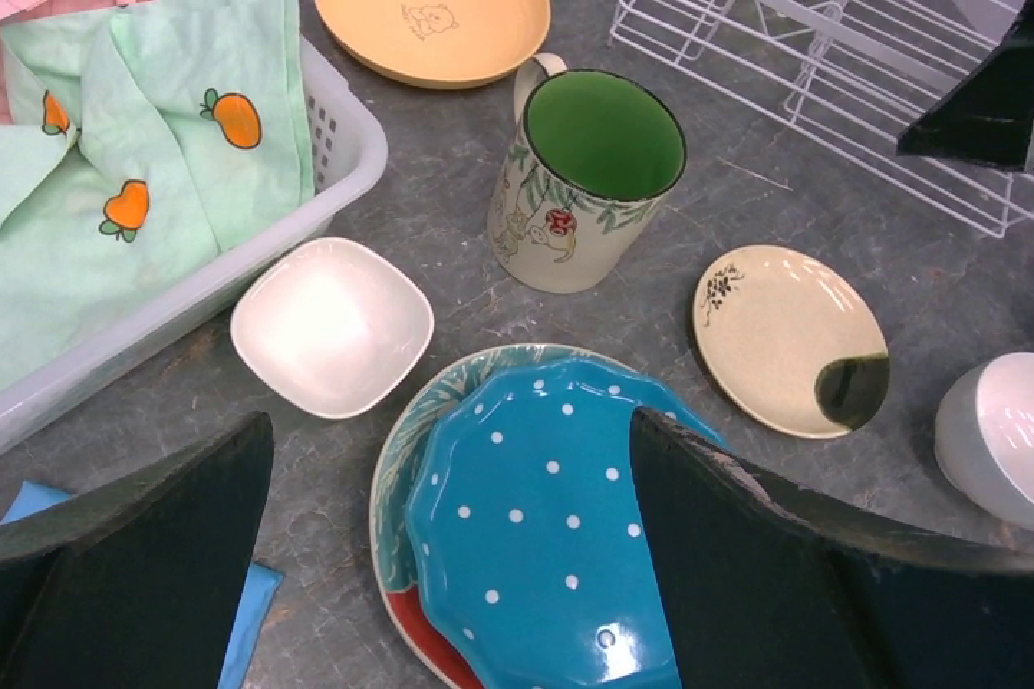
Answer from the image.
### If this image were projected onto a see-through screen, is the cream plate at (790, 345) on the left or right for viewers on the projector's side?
right

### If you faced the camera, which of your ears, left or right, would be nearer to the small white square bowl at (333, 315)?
right

